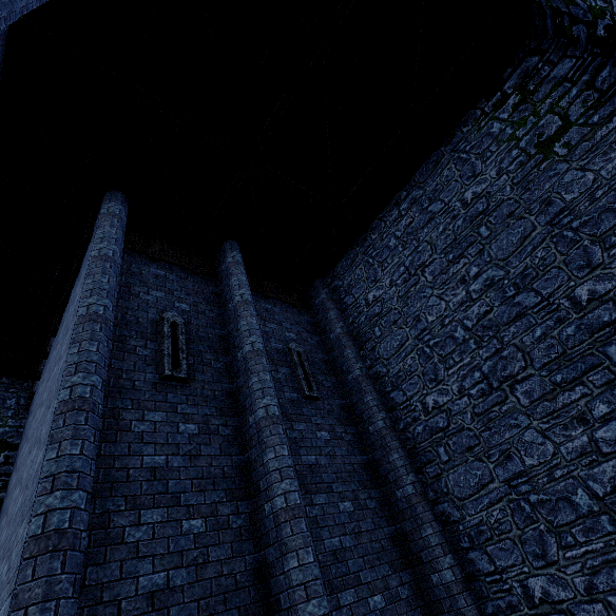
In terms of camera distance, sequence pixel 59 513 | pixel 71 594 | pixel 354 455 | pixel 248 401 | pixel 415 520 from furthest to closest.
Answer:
pixel 354 455, pixel 415 520, pixel 248 401, pixel 59 513, pixel 71 594

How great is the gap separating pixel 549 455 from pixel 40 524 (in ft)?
23.7

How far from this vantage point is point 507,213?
24.5 ft

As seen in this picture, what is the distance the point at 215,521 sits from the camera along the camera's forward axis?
4963 mm

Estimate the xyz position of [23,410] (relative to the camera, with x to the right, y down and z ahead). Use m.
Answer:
(-9.16, 3.32, 10.55)

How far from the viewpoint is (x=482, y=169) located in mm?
8223

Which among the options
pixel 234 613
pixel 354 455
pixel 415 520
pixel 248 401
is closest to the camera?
pixel 234 613

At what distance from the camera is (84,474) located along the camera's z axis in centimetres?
372

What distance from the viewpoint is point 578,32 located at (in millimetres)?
6972

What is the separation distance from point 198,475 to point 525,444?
5691 millimetres

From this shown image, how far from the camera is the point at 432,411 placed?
7.52m

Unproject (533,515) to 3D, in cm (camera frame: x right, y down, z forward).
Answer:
(380, 351, 571)

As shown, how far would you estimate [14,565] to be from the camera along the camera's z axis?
3.41m

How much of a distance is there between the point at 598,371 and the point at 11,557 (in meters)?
8.67

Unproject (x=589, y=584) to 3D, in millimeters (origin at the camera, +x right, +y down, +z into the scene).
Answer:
(4153, 4109, 4994)

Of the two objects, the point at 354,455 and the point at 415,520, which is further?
the point at 354,455

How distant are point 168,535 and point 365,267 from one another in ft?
26.8

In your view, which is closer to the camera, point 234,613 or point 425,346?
point 234,613

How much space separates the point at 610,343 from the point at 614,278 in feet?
3.60

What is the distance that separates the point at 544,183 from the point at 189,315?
316 inches

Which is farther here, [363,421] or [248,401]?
[363,421]

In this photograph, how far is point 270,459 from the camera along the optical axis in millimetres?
5481

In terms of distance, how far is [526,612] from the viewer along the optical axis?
542 centimetres
